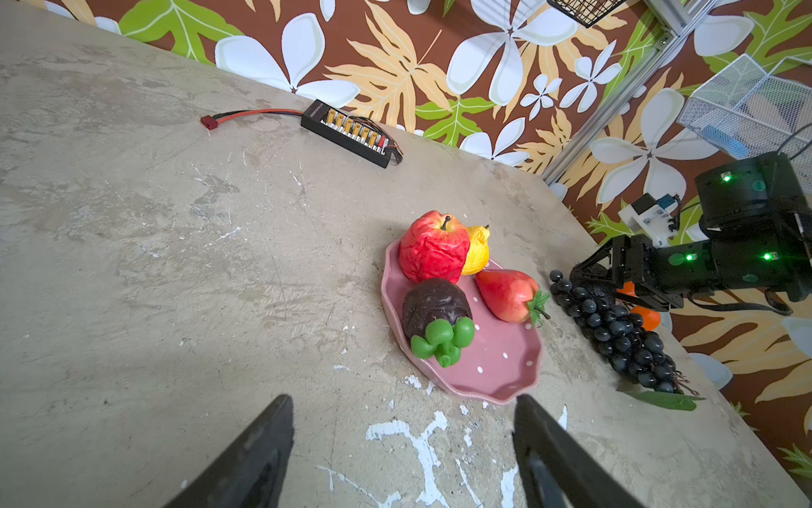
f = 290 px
Prompt: Find x, y, z, in cm, such that the red apple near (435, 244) is at the fingertip point plus (x, y, z) along the camera axes x right, y down, z forward.
Response: 2.9, -5.6, 17.0

